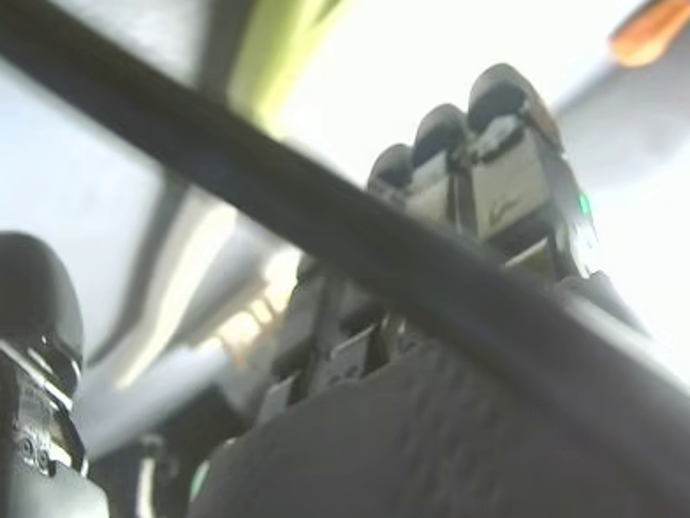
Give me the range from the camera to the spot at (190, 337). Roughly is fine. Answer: 47 centimetres.
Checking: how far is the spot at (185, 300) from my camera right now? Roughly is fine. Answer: 31 centimetres.
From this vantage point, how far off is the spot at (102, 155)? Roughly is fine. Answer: 19 centimetres.
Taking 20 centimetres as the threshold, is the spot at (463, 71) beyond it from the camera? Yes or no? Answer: Yes.
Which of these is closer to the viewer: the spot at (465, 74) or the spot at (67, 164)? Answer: The spot at (67, 164).
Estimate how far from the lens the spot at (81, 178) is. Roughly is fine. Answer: 19 centimetres.
